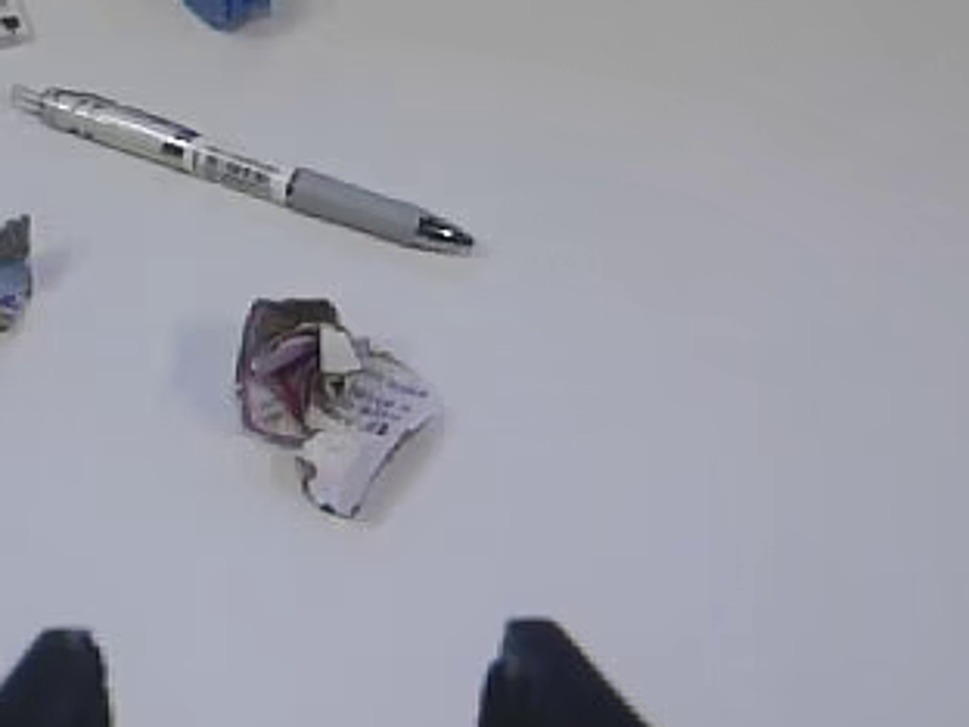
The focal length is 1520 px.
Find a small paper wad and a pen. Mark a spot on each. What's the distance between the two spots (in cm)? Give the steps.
Small paper wad: at (327, 393), depth ≈ 38.8 cm
Pen: at (85, 113), depth ≈ 45.9 cm
Offset in the image plane ≈ 10.9 cm
Depth offset = 45.9 − 38.8 = 7.1 cm
Total distance = √(offset in the image plane² + depth offset²) = √(10.9² + 7.1²) = 13.0 cm
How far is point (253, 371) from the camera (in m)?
0.382
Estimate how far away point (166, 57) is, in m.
0.488
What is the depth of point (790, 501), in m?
0.386
